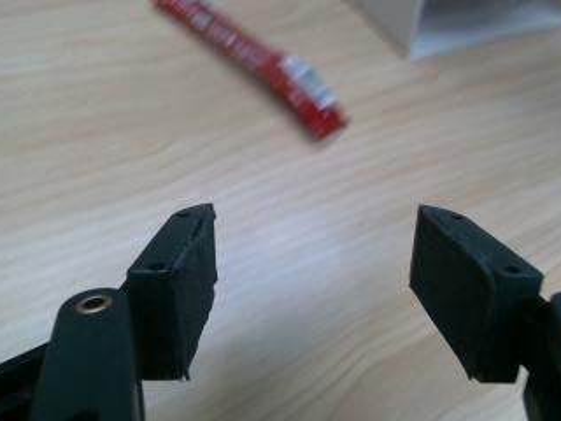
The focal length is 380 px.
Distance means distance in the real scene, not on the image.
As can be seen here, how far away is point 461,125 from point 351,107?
5.7 cm

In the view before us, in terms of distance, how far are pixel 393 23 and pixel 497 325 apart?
207 millimetres

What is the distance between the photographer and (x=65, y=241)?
0.14m

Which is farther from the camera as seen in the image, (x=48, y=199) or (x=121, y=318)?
(x=48, y=199)

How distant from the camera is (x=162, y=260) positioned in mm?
73

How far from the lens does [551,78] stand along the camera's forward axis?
0.738 feet

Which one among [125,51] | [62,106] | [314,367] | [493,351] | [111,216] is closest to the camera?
[493,351]

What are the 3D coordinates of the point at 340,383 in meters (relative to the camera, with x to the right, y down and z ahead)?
(0.019, 0.056, 0.123)

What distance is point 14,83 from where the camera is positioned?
188mm

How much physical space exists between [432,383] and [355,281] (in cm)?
4.2

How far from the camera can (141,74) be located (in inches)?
7.84

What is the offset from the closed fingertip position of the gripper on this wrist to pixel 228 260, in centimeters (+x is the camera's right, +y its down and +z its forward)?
(-2.8, 1.1, 3.0)

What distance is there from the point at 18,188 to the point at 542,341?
17.9cm

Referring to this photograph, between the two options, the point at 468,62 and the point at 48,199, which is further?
the point at 468,62

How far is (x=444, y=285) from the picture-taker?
0.281 feet

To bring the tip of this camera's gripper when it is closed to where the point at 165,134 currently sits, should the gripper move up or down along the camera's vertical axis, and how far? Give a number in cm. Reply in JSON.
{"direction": "up", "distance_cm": 4.3}

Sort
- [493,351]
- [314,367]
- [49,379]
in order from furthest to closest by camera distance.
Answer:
1. [314,367]
2. [493,351]
3. [49,379]

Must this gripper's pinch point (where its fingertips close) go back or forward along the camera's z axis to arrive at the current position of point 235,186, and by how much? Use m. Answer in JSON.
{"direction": "forward", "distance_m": 0.050}

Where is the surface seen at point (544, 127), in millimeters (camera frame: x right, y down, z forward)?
(139, -44, 200)

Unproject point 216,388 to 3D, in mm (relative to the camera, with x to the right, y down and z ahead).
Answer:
(-20, 56, 119)

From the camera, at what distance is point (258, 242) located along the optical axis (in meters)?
0.15

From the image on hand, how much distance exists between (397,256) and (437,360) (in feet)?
0.13

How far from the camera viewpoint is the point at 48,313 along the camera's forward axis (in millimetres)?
127

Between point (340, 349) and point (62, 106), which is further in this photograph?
point (62, 106)

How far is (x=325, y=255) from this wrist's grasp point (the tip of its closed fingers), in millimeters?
37

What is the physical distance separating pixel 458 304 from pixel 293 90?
134mm

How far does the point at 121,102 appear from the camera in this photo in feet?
0.61
